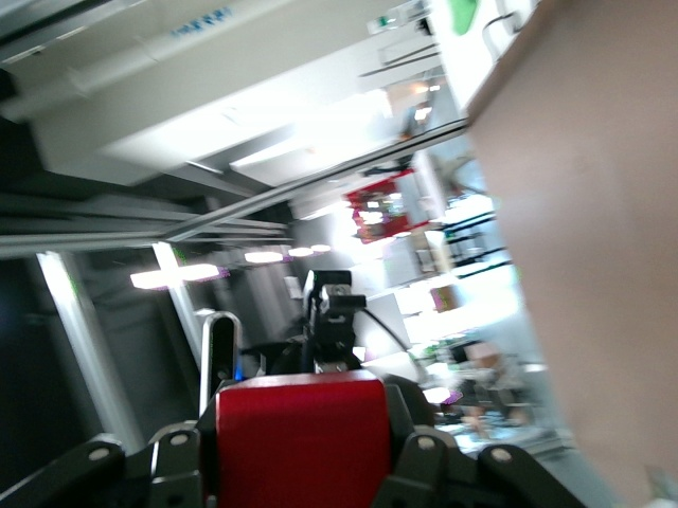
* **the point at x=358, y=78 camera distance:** 3173 millimeters
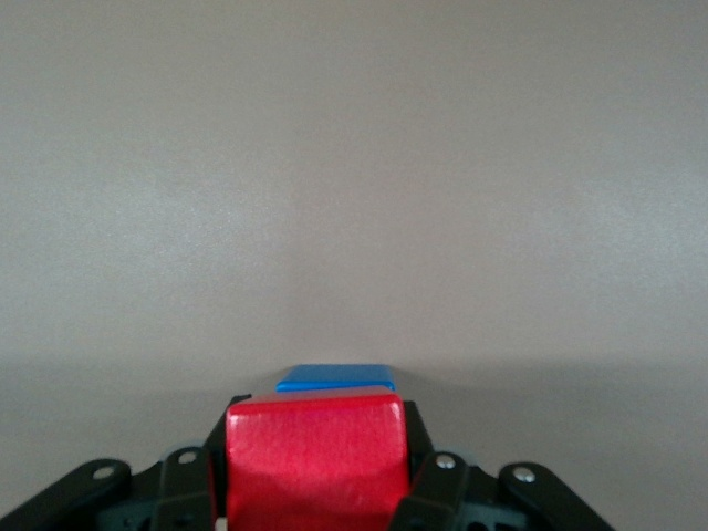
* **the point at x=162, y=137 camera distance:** 228 millimeters
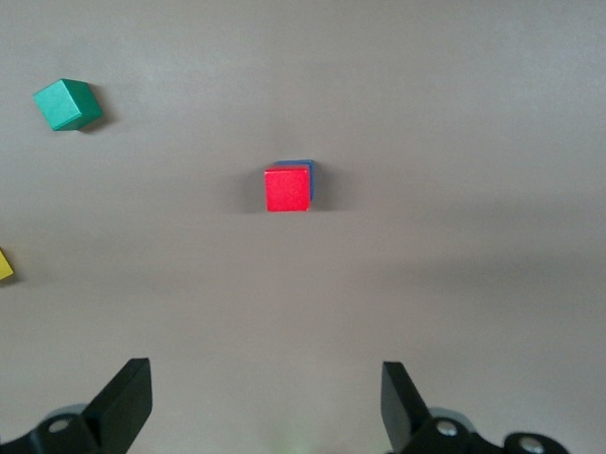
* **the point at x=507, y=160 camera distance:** 519 millimeters
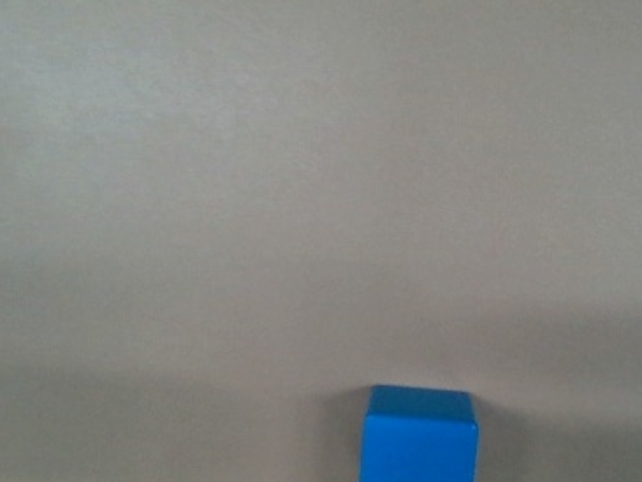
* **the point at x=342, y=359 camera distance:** 331 millimeters
